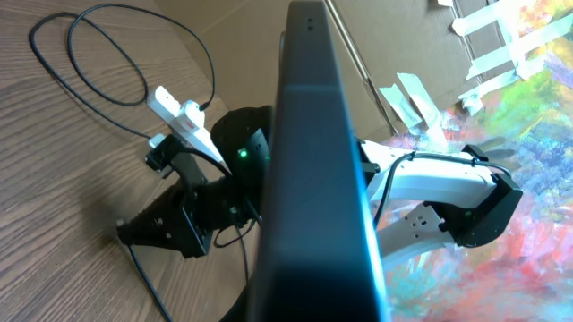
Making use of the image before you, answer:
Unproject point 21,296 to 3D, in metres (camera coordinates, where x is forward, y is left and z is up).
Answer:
(0.244, 0.225, -0.114)

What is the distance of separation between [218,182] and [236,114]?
0.273 feet

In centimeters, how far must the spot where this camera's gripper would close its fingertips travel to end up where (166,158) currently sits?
25.0

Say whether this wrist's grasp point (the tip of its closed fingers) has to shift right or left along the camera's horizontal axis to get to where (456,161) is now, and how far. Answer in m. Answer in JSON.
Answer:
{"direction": "right", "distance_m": 0.229}

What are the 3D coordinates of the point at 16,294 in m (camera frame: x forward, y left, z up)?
(0.242, 0.227, -0.112)

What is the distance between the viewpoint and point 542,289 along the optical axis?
1.268 metres

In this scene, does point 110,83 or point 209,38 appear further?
point 209,38

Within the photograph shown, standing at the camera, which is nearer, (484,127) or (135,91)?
(135,91)

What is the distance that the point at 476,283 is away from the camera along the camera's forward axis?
1276 mm

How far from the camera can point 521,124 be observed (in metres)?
0.994

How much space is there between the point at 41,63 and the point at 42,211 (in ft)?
0.713

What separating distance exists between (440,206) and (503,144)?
81.1 centimetres

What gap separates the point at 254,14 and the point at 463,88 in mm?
711

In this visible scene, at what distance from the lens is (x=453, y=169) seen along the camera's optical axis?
370 mm

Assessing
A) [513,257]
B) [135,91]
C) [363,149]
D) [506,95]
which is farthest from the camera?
[513,257]

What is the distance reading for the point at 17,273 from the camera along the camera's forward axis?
9.82 inches

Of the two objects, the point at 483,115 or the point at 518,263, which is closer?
the point at 483,115

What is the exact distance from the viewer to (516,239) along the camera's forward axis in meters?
1.169

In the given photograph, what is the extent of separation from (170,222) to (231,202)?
68mm

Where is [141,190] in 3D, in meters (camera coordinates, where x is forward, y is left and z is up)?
(0.429, 0.217, -0.044)

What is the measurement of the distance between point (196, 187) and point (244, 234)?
0.339 m

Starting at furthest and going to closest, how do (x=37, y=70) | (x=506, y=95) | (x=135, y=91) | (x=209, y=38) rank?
(x=506, y=95), (x=209, y=38), (x=135, y=91), (x=37, y=70)

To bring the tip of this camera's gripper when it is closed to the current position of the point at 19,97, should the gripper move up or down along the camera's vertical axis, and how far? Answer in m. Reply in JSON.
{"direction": "up", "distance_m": 0.107}

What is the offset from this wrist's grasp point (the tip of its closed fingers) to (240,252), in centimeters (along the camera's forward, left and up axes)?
(49.5, 9.5, -15.2)

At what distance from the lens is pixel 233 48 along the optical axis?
89.9 centimetres

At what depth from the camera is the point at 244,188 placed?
307 millimetres

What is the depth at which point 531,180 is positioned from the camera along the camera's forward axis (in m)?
1.072
